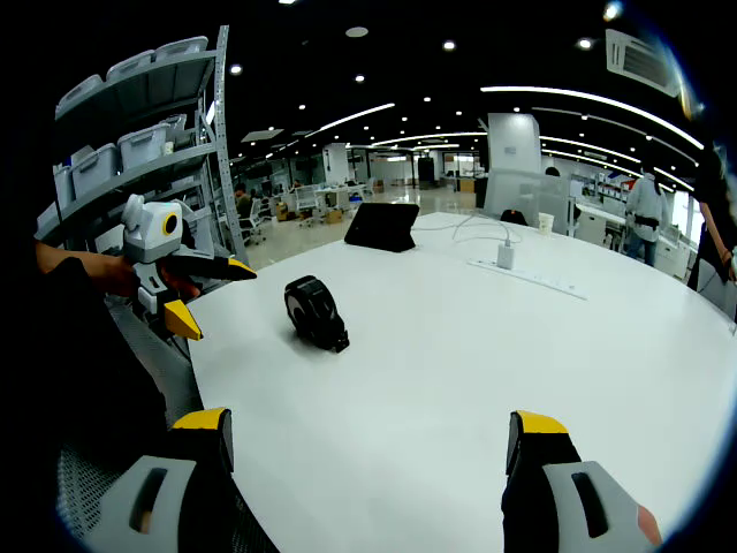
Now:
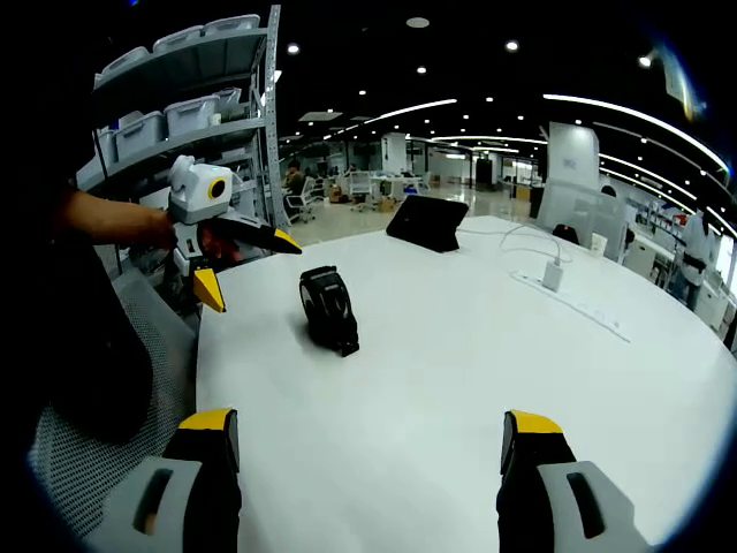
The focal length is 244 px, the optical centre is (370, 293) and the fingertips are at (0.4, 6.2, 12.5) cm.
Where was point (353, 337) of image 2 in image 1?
[343, 334]
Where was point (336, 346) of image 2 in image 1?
[329, 344]
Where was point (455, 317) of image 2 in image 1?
[425, 305]
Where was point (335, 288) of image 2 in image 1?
[321, 292]
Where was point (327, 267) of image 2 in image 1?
[308, 277]
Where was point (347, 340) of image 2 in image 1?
[337, 338]
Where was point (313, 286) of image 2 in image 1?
[301, 294]
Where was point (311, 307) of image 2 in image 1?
[300, 314]
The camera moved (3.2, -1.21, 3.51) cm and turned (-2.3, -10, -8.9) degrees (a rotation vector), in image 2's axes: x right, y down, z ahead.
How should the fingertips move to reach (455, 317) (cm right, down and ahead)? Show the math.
Match in image 1: (425, 305)
Lens distortion: too large to triangulate
Estimated depth ~ 33.8 cm
Right of the camera ~ 12.3 cm
Down from the camera ~ 3.5 cm
Offset = (right, down, depth) - fingertips = (12.3, 3.5, 33.8) - (0.4, 6.2, 12.5) = (11.9, -2.7, 21.3) cm
Would the fingertips close on that exact spot? no
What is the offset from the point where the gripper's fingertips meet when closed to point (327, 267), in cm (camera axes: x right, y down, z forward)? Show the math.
Match in image 1: (308, 277)
Lens distortion: small
Corrected for the turn = (308, 277) rotated by (2.3, 10, 8.9) degrees = (355, 262)
Disparity in x = 355 - 327 = 28 px
Pixels from centre = 355 - 370 = -15 px
Depth = (focal length * move right - pixels from centre * move ahead) / disparity = (244 * 3.2 - (-15) * 3.51) / 28 = (780.8 - (-52.65)) / 28 = 833.45 / 28 = 29.8 cm
Right of the camera = (x - centre x) * depth / focal length = (327 - 370) * 29.8 / 244 = -5.3 cm
Down from the camera = (y - centre y) * depth / focal length = (267 - 293) * 29.8 / 244 = -3.2 cm
Offset = (right, down, depth) - fingertips = (-5.3, -3.2, 29.8) - (0.4, 6.2, 12.5) = (-5.7, -9.4, 17.3) cm
Would the fingertips close on that exact spot? no
